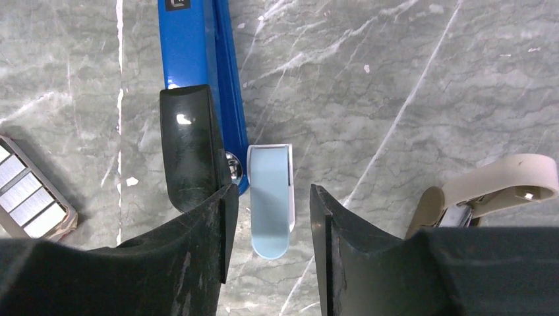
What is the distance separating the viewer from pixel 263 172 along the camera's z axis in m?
0.16

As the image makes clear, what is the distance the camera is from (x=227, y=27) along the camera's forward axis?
17.6 cm

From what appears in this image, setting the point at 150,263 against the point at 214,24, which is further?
the point at 214,24

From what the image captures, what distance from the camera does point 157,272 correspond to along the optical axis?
6.0 cm

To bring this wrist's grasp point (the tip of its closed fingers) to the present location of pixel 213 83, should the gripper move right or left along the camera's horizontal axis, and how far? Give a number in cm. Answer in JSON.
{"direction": "left", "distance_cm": 3.1}

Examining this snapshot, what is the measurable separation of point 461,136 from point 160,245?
0.631ft

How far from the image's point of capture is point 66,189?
0.671 ft

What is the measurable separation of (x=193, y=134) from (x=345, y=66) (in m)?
0.11

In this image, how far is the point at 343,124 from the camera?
19.0cm

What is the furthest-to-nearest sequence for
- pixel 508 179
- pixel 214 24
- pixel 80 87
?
pixel 80 87, pixel 214 24, pixel 508 179

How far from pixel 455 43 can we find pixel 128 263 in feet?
0.68

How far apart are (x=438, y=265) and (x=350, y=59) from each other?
0.550ft

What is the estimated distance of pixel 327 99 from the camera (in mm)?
188

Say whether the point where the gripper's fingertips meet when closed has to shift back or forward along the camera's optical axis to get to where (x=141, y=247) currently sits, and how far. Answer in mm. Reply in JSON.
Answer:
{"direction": "back", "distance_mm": 80}

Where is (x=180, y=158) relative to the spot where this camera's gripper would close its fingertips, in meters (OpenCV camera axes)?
(-0.044, -0.018, -0.014)

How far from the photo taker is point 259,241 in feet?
0.53

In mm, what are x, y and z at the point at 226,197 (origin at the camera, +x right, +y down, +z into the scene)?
(-26, 18, 130)

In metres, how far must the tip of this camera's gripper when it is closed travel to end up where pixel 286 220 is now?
0.02

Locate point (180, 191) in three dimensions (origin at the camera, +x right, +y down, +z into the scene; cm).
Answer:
(-5.0, 1.6, 13.6)

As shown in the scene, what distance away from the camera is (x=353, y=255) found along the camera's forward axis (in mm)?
64

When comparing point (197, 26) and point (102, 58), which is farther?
point (102, 58)

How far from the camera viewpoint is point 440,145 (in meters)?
0.19

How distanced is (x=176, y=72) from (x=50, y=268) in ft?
0.39

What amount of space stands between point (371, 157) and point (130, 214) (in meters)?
0.18

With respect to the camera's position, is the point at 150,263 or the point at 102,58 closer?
the point at 150,263

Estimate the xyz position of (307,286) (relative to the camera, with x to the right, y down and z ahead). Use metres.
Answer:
(0.017, 0.095, 0.210)

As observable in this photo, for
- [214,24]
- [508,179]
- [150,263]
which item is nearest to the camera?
[150,263]
